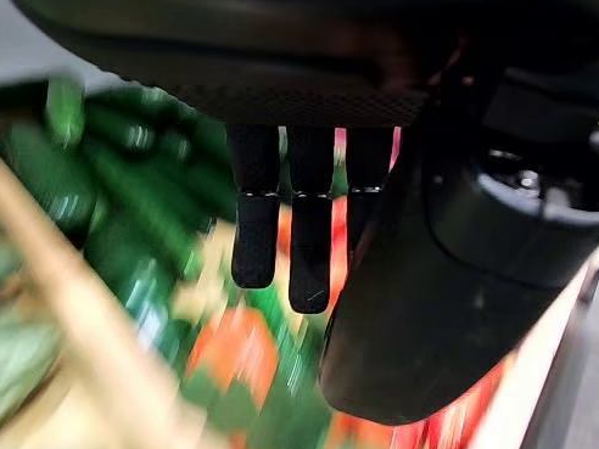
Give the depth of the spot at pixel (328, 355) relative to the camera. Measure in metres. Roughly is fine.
0.09 metres

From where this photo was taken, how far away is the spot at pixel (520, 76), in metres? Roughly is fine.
0.05 metres

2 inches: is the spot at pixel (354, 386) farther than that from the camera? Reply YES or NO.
YES

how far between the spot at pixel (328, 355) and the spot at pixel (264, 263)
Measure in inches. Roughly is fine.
2 inches

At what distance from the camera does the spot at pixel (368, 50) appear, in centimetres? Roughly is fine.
5 centimetres

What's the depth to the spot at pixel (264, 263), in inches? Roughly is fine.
5 inches

